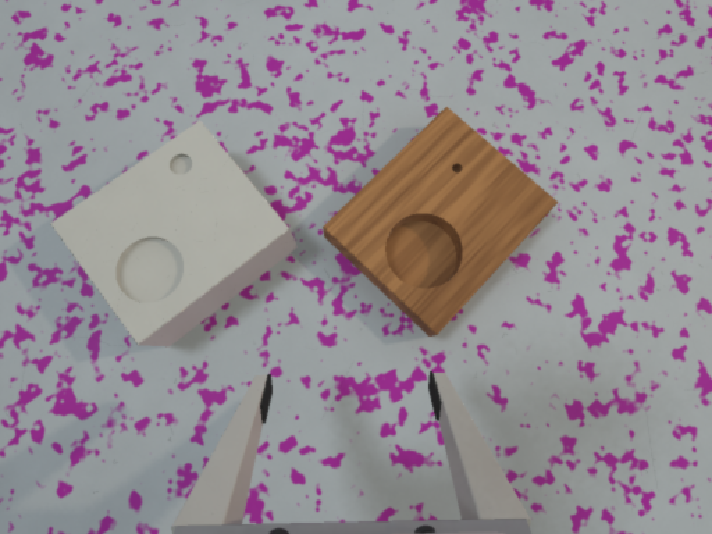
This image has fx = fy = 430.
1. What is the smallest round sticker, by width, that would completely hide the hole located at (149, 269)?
~3.2 cm
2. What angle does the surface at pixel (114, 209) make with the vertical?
~90 deg
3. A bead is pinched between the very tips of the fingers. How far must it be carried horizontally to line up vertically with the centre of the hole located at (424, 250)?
~7.5 cm
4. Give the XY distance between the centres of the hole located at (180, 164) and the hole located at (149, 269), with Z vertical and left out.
~5.5 cm
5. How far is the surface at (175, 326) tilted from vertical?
~1 deg
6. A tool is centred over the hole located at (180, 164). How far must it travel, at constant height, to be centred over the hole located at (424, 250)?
~13.0 cm
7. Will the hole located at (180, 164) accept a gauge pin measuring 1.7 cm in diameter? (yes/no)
No
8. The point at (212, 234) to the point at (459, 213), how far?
~12.8 cm
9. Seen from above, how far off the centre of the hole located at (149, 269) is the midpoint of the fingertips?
~10.7 cm
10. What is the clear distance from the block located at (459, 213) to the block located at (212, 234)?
~1.6 cm
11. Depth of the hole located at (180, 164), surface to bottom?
~0.3 cm
